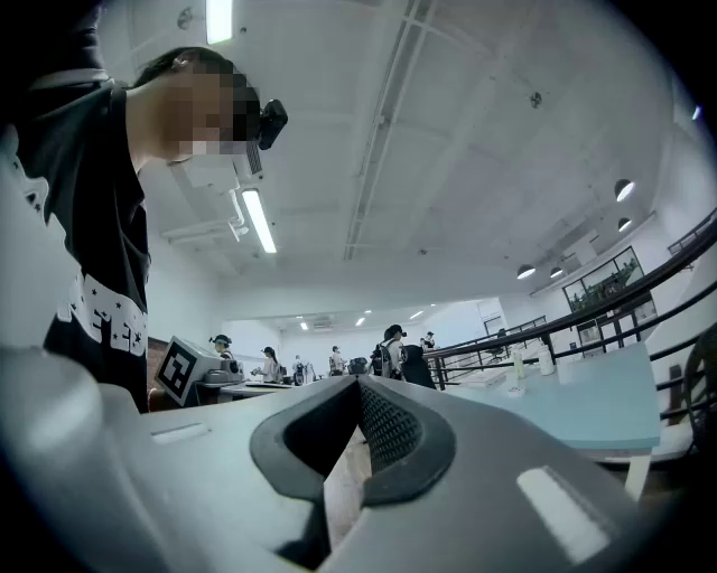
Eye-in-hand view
Distance of the point at (x=483, y=261) relative to the point at (x=317, y=294) in meters? Round it.
=> Approximately 5.1 m
So how far away from us is the point at (x=475, y=293) in this picture in meters? Round it.
=> Approximately 4.4 m
Work out how far the point at (x=383, y=241) is from the point at (x=478, y=202). (Unit: meters) Round it.
=> Approximately 2.3 m
Work out how far the point at (x=383, y=241) is from the camera's viewpoint. (Unit: meters) Round it.
=> Approximately 3.8 m
which one closer to camera, the point at (x=483, y=261) or the point at (x=475, y=205)?
=> The point at (x=475, y=205)
How far into the scene is the point at (x=317, y=294), counting from the camera in meters? Round it.
=> Approximately 3.6 m
